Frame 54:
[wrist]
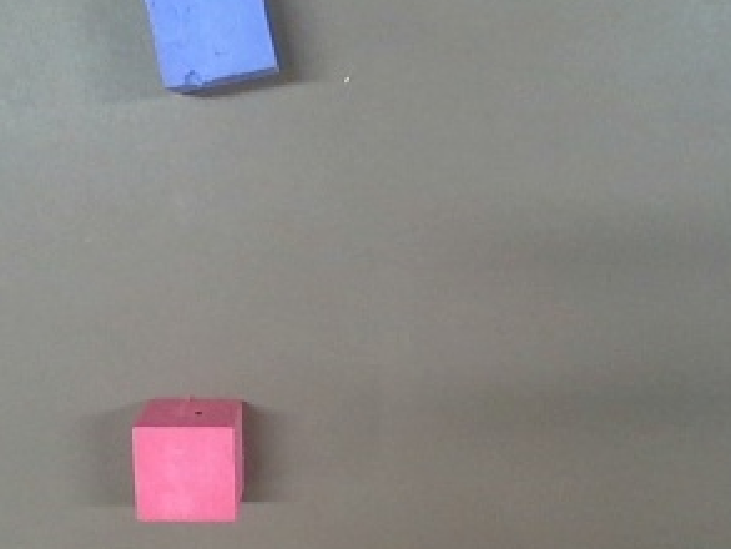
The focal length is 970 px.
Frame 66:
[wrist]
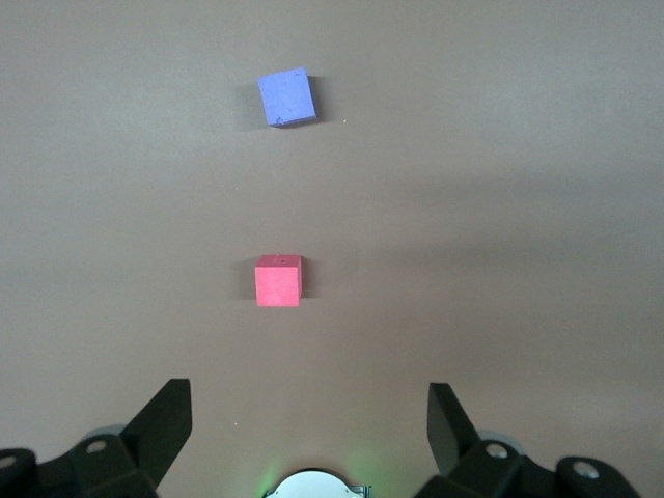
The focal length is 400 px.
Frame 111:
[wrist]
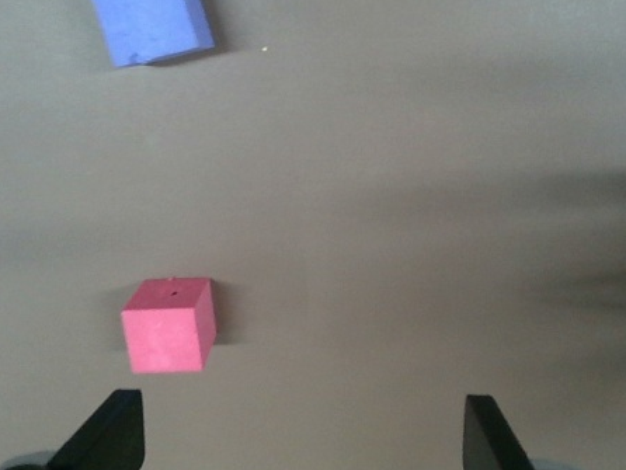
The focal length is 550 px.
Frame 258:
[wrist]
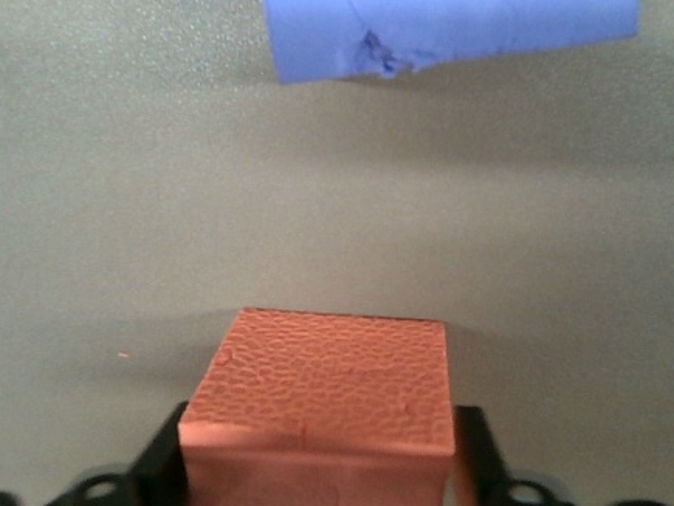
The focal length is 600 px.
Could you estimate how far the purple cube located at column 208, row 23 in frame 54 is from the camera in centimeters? About 52.5 cm.
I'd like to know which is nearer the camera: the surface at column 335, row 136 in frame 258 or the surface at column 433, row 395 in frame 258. The surface at column 433, row 395 in frame 258.
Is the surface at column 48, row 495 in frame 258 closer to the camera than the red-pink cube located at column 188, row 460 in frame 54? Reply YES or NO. YES.
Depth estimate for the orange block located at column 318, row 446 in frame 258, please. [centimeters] About 12.6 cm.
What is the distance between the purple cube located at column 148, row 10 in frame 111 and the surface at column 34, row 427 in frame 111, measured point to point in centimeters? About 42.7 cm.
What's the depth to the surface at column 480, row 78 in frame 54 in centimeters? About 59.4 cm.
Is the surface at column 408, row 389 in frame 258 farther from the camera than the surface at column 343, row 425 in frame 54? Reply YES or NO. NO.
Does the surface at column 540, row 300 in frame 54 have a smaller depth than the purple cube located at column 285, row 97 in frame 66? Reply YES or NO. NO.
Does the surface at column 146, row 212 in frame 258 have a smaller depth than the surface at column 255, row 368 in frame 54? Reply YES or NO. YES.
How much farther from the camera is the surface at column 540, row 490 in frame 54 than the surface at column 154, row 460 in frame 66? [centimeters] 50.8 cm.
